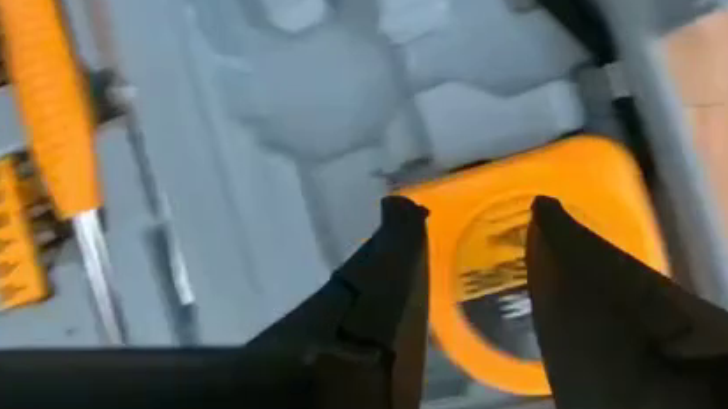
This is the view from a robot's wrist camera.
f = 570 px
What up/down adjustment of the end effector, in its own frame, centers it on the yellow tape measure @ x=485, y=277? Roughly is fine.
down by 2 cm
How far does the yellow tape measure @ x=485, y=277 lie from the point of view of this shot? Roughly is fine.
13 cm
